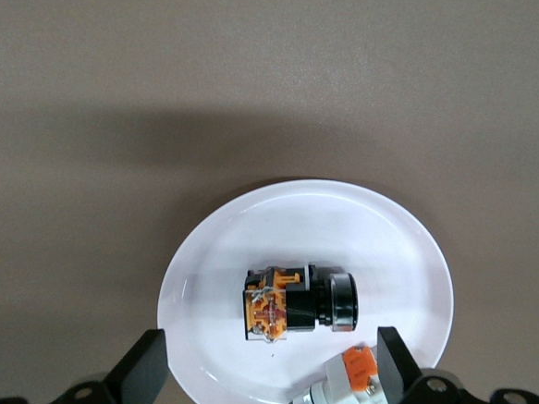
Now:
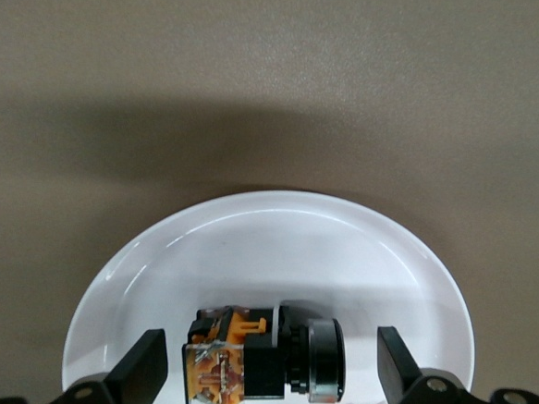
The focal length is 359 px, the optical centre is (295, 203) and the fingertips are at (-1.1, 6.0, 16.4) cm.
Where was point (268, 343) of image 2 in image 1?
[302, 287]
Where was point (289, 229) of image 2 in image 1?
[315, 208]
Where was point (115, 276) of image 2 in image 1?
[191, 246]
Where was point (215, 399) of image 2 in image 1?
[266, 330]
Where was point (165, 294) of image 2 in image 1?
[225, 258]
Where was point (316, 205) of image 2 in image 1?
[334, 190]
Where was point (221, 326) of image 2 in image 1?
[267, 279]
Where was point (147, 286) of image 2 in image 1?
[212, 253]
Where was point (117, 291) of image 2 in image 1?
[192, 258]
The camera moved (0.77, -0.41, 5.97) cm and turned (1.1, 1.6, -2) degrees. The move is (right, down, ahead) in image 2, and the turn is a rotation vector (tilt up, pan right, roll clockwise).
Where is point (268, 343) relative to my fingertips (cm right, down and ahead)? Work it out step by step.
Same point in image 1: (302, 287)
Lens distortion: small
Without the rotation = (302, 287) rotated by (-1.1, -1.6, 2) degrees = (289, 294)
Disparity in y = 294 − 343 = -49 px
Pixels from centre = 294 − 203 = 91 px
Depth = (focal length × move down − pixels from centre × move ahead) / disparity = (359 × (-0.41) − 91 × 5.97) / (-49) = (-147.19 − 543.27) / (-49) = -690.46 / (-49) = 14.1 cm
Right of the camera = (x − centre x) × depth / focal length = (268 − 295) × 14.1 / 359 = -1.1 cm
Down from the camera = (y − centre y) × depth / focal length = (343 − 203) × 14.1 / 359 = 5.5 cm
From the fingertips = (right, down, depth) − fingertips = (-1.1, 5.5, 14.1) − (-1.1, 6.0, 16.4) = (0.0, -0.5, -2.3) cm
Between the fingers? yes
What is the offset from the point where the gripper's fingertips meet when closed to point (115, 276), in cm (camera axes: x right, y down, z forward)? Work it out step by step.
Same point in image 1: (191, 246)
Lens distortion: small
Without the rotation = (191, 246) rotated by (-1.1, -1.6, 2) degrees = (178, 250)
Disparity in x = 178 − 115 = 63 px
Pixels from centre = 178 − 295 = -117 px
Depth = (focal length × move right − pixels from centre × move ahead) / disparity = (359 × 0.77 − (-117) × 5.97) / 63 = (276.43 − (-698.49)) / 63 = 974.92 / 63 = 15.5 cm
Right of the camera = (x − centre x) × depth / focal length = (115 − 295) × 15.5 / 359 = -7.8 cm
Down from the camera = (y − centre y) × depth / focal length = (276 − 203) × 15.5 / 359 = 3.2 cm
From the fingertips = (right, down, depth) − fingertips = (-7.8, 3.2, 15.5) − (-1.1, 6.0, 16.4) = (-6.7, -2.8, -0.9) cm
Between the fingers? no
